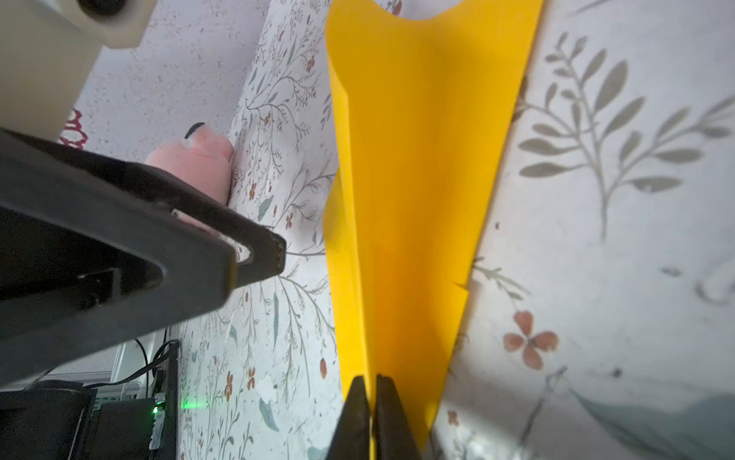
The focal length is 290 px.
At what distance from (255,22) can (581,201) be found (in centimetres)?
56.9

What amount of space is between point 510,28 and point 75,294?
0.589 feet

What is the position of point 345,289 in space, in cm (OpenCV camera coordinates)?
(-0.9, 2.4, 12.4)

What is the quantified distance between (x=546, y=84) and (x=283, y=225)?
17.5 cm

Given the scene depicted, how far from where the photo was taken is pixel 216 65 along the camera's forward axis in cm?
48.0

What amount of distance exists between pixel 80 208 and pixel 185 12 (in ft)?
1.712

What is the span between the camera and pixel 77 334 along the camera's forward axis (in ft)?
0.228

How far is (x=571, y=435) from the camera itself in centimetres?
6.2

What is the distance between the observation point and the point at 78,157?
0.109m

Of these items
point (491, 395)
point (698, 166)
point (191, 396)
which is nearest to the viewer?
point (698, 166)

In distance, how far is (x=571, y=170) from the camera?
72 mm

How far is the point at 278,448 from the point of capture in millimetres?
152

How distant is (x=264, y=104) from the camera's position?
32.4cm

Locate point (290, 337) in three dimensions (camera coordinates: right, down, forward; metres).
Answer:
(-0.045, 0.058, 0.168)

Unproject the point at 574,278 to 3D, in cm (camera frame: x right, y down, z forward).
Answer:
(4.9, 1.1, 6.7)

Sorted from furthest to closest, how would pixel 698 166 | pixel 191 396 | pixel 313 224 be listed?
pixel 191 396, pixel 313 224, pixel 698 166

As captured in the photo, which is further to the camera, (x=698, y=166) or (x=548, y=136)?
(x=548, y=136)

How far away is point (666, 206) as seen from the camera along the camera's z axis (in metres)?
0.057

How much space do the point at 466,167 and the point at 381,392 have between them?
0.069 m

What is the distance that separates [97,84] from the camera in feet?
1.405

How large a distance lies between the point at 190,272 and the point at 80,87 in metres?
0.103
